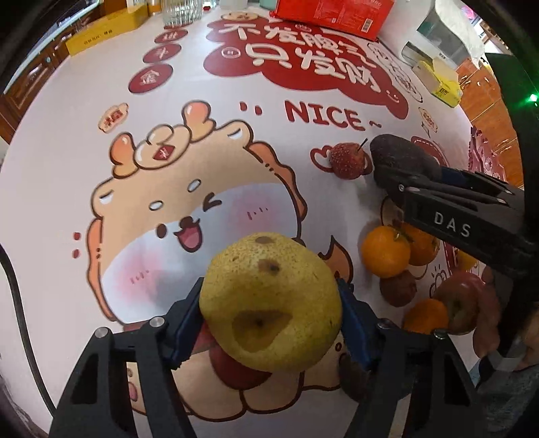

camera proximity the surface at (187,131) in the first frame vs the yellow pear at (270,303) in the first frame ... The yellow pear at (270,303) in the first frame.
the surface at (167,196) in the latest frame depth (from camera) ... 14cm.
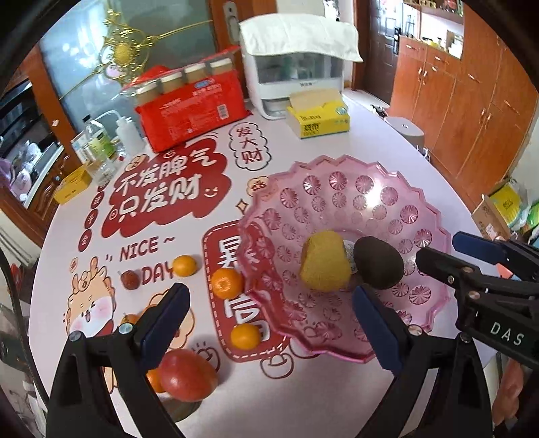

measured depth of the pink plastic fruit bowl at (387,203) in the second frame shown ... 28cm.
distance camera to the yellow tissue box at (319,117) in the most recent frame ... 41cm.
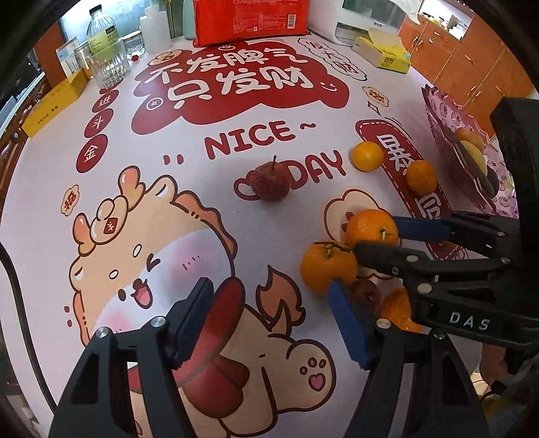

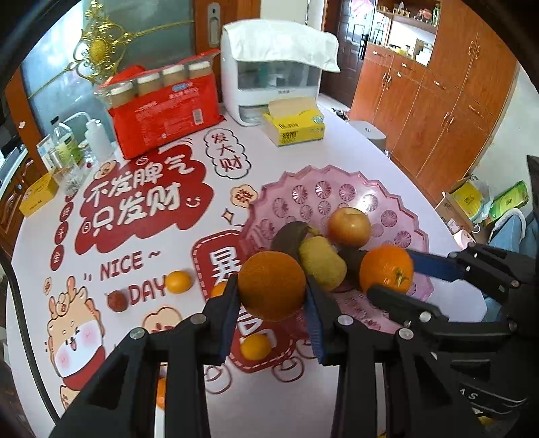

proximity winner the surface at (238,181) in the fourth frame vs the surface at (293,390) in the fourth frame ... The surface at (293,390) in the fourth frame.
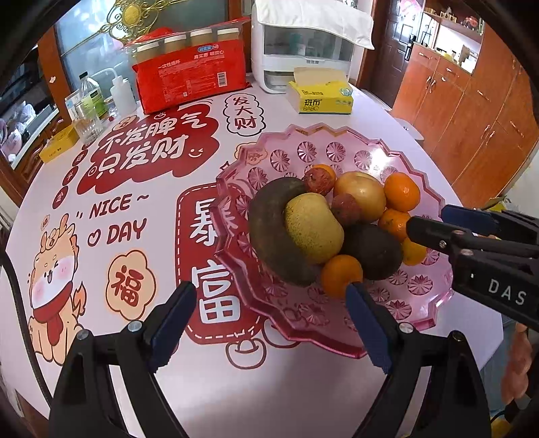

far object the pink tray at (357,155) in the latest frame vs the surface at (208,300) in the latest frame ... The pink tray at (357,155) in the latest frame.
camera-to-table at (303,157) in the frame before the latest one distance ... 44cm.
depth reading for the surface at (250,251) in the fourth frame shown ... 23cm.
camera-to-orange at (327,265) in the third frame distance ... 13cm.
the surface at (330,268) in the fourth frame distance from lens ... 23cm.
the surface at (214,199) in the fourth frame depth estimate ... 36cm.
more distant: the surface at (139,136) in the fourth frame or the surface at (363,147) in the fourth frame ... The surface at (363,147) in the fourth frame.
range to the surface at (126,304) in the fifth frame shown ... 19cm.
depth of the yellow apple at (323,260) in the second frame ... 21cm.
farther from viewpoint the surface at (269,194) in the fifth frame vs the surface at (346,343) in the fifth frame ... The surface at (269,194) in the fifth frame.
